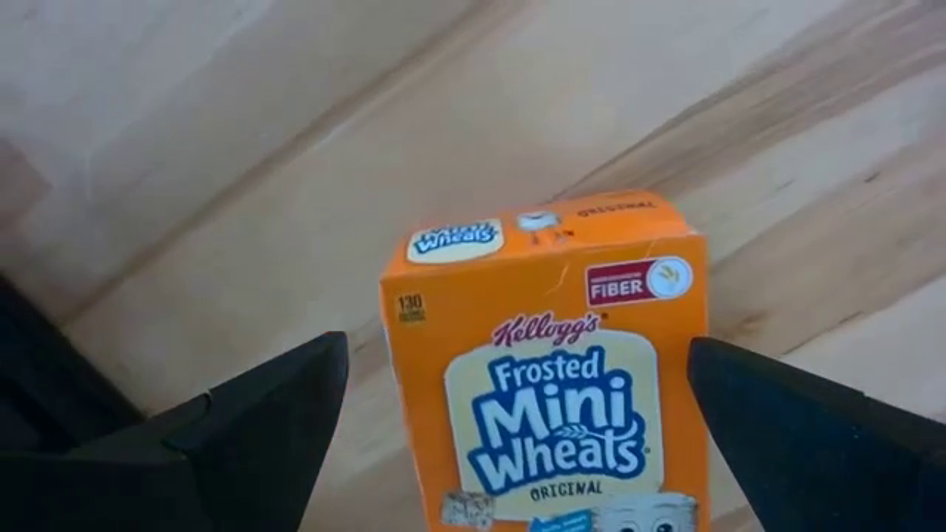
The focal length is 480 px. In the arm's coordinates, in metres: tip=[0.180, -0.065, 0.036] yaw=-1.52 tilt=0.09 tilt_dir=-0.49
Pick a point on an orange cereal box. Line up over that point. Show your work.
Orange cereal box: at (549, 374)
Where the gripper would land: (521, 353)
Gap right in the picture ≈ 0.007 m
Gap up in the picture ≈ -0.005 m
Picture right, in the arm's axes = (cos(yaw), sin(yaw)) = (cos(-1.52), sin(-1.52)) = (0.051, -0.999)
Picture up, in the arm's axes = (-sin(yaw), cos(yaw)) = (0.999, 0.051)
Move = gap right × picture right + gap up × picture up = 0.007 × (0.051, -0.999) + (-0.005) × (0.999, 0.051) = (-0.005, -0.007) m
Goal = tip + move = (0.180, -0.065) + (-0.005, -0.007) = (0.175, -0.072) m
Distance to move = √((-0.005)² + (-0.007)²) = 0.009 m
Lined up before moving (within 0.02 m)? 0.009 < 0.02, so yes
